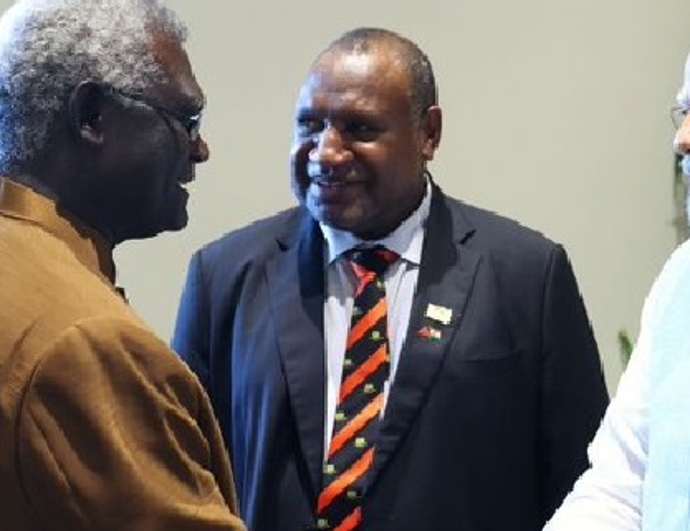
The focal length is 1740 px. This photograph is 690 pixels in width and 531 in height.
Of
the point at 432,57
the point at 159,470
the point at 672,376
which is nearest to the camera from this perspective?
the point at 159,470

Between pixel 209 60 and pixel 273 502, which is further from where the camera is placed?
pixel 209 60

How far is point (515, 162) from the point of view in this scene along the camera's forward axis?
231 inches

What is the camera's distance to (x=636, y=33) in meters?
6.56

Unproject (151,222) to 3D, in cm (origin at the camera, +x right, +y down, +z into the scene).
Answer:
(-24, -5, 220)

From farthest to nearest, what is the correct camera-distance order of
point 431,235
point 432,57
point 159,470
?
point 432,57, point 431,235, point 159,470

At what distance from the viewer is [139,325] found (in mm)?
2025

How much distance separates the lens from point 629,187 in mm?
6628

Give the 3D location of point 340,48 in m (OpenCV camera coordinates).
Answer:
(-0.01, -0.39, 3.15)

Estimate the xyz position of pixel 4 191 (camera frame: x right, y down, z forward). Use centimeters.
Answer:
(-41, -9, 212)

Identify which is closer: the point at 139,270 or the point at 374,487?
the point at 374,487

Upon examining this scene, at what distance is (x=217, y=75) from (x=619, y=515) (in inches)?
88.5

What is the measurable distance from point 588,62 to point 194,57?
212cm

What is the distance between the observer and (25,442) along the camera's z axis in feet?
6.42

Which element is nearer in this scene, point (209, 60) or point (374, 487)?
point (374, 487)

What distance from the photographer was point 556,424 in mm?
3068

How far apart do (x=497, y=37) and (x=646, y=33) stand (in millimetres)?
1115

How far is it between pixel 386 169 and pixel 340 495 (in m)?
0.58

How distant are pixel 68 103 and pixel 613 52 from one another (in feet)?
14.9

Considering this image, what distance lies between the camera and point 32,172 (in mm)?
2126

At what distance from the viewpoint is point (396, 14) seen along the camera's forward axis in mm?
5249

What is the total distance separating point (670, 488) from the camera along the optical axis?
253 centimetres

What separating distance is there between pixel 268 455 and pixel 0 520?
1.05 meters
